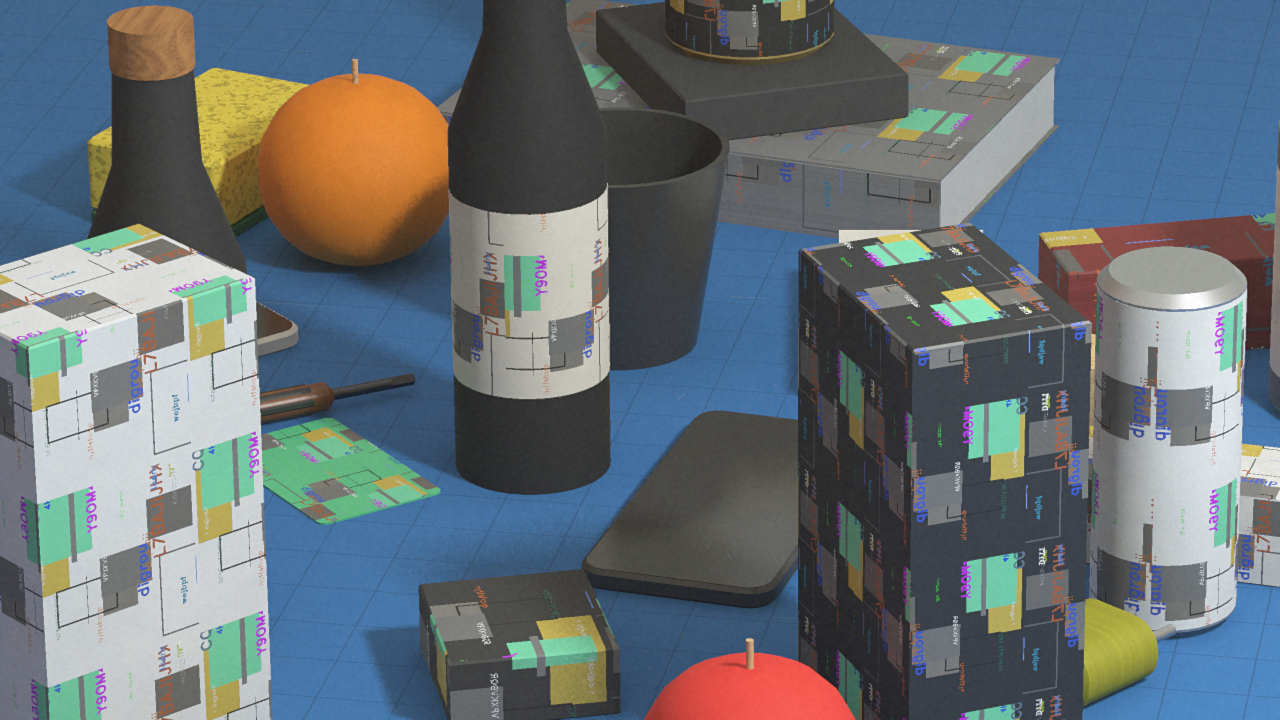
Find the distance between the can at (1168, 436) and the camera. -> 1.99 m from the camera.
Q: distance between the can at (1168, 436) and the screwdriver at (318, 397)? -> The distance is about 0.38 m.
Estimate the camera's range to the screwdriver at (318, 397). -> Somewhere near 2.21 m.
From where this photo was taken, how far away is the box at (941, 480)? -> That's 1.86 m.
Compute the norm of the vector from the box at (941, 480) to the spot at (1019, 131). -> Just about 0.62 m.
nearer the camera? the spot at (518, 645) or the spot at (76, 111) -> It's the spot at (518, 645).
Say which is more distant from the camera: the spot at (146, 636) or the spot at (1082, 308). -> The spot at (1082, 308) sits farther back.
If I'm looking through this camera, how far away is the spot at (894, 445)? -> Looks like 1.86 m.
